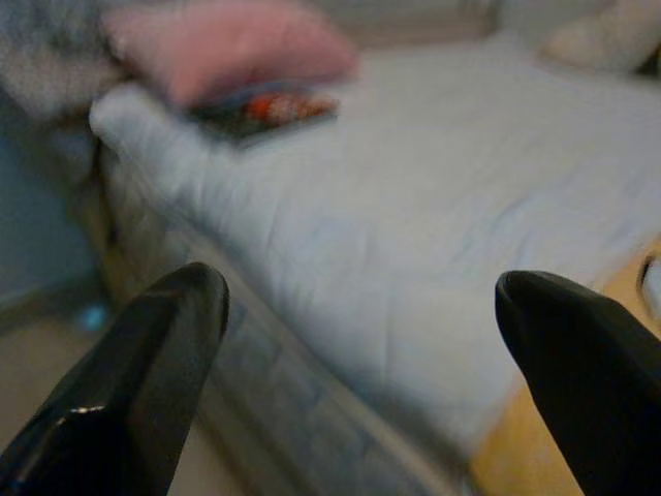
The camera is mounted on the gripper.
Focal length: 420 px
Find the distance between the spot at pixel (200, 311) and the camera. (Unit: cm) 8.7 centimetres
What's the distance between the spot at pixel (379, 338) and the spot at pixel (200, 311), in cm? 27.8 centimetres
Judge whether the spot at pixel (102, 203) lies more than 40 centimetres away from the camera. yes
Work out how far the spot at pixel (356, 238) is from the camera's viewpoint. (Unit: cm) 42.9 centimetres
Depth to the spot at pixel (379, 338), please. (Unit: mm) 349 millimetres
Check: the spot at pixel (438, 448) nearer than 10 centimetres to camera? no
